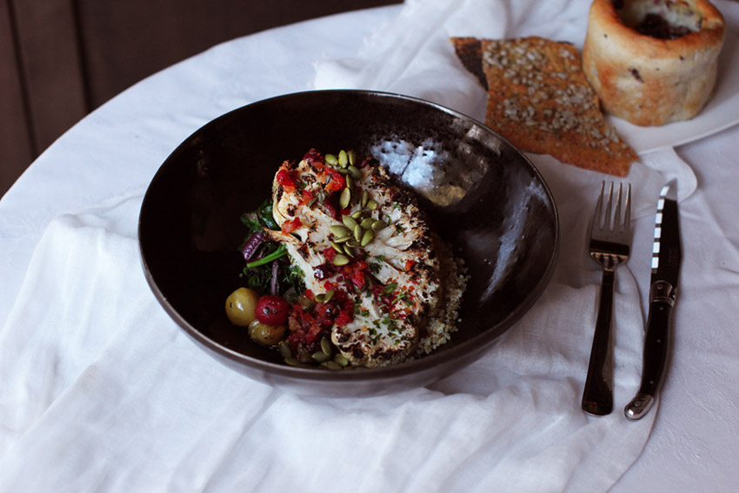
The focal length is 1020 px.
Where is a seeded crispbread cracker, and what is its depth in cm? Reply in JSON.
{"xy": [549, 104], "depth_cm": 72.5}
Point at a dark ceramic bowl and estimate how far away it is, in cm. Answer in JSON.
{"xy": [414, 153], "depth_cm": 63.5}
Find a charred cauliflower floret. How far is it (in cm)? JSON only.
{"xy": [362, 257], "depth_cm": 55.9}
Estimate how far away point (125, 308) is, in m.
0.581
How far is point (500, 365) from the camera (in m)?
0.563
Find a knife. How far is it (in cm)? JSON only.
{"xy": [660, 301], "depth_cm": 59.0}
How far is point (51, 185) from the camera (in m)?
0.657
